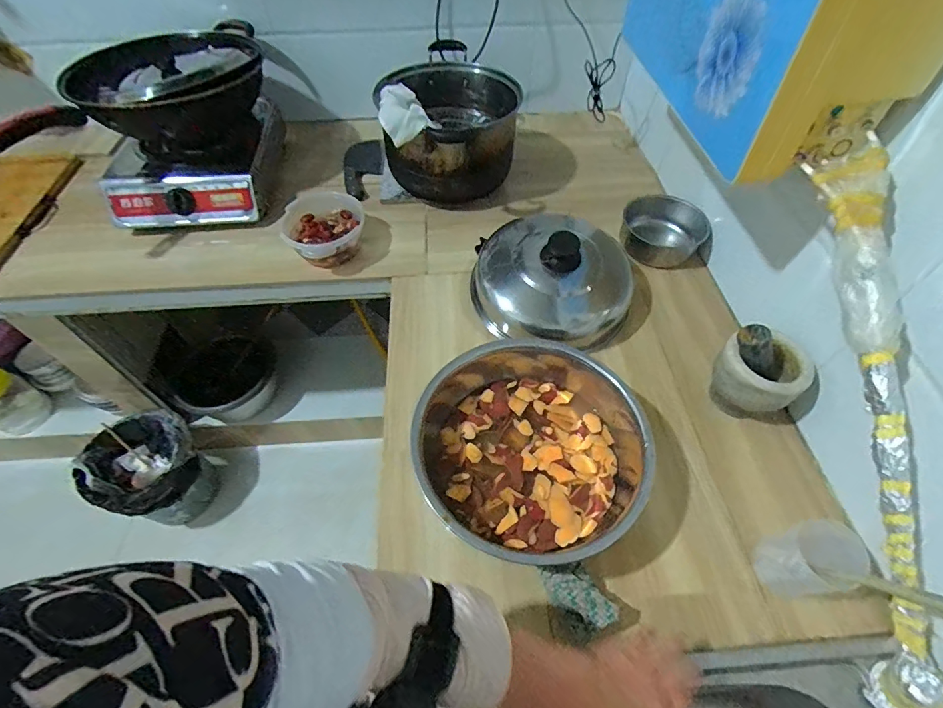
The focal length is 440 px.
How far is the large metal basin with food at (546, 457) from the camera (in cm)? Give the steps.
Opposite edges: (410, 449), (655, 451)
True size ≈ 31.2 cm
Apparent size = √((655 − 410)² + (451 − 449)²) = 245 px
Depth = focal length × true size / apparent size = 440 × 31.2 / 245 = 56.0 cm
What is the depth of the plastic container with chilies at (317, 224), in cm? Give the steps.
Opposite edges: (280, 229), (363, 229)
True size ≈ 15.2 cm
Apparent size = 363 − 280 = 83 px
Depth = focal length × true size / apparent size = 440 × 15.2 / 83 = 80.6 cm
